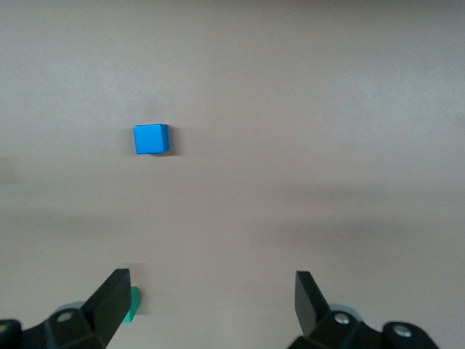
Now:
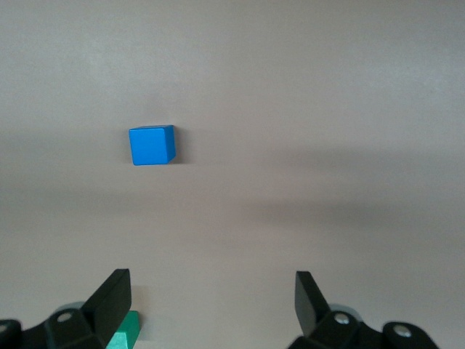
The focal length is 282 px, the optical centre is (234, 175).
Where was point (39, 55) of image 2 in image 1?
[62, 73]
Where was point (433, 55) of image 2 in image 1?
[363, 66]
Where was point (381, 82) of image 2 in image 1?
[326, 87]
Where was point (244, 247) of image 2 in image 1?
[227, 225]
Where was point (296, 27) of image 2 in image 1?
[259, 47]
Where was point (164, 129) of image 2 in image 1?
[160, 125]
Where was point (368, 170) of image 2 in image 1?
[324, 156]
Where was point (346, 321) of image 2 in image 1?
on the gripper
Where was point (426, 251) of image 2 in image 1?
[377, 222]
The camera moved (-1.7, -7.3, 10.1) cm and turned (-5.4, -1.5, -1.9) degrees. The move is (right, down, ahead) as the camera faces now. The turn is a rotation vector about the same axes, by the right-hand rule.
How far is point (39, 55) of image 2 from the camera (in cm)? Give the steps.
Same point in image 1: (62, 73)
Lens distortion: small
Corrected for the turn = (62, 73) rotated by (5.4, 1.5, 1.9) degrees = (69, 38)
Parallax in x = 69 − 39 = 30 px
Pixels from centre = 69 − 234 = -165 px
Depth = (focal length × move right − pixels from centre × move ahead) ÷ parallax = (282 × (-1.7) − (-165) × 10.1) ÷ 30 = (-479.4 − (-1666.5)) ÷ 30 = 1187.1 ÷ 30 = 39.6 cm
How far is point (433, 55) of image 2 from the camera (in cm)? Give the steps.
Same point in image 1: (363, 66)
Lens distortion: small
Corrected for the turn = (363, 66) rotated by (5.4, 1.5, 1.9) degrees = (382, 37)
Parallax in x = 382 − 433 = -51 px
Pixels from centre = 382 − 234 = 148 px
Depth = (focal length × move right − pixels from centre × move ahead) ÷ parallax = (282 × (-1.7) − 148 × 10.1) ÷ (-51) = (-479.4 − 1494.8) ÷ (-51) = -1974.2 ÷ (-51) = 38.7 cm
